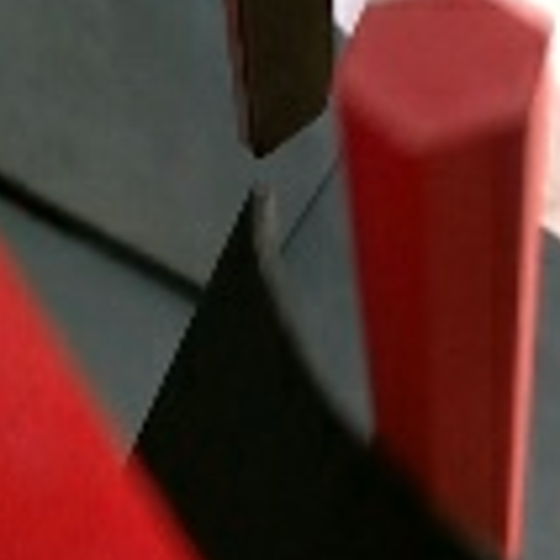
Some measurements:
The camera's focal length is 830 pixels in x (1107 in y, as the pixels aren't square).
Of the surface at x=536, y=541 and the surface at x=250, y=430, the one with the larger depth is the surface at x=536, y=541.
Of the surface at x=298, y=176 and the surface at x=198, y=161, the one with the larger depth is the surface at x=298, y=176.
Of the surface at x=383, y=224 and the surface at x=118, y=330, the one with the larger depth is the surface at x=118, y=330.
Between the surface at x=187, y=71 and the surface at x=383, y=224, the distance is 38 cm.
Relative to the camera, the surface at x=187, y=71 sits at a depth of 50 cm.
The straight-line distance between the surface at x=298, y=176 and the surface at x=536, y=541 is 26 cm.
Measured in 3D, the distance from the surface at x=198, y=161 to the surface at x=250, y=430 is 32 cm.
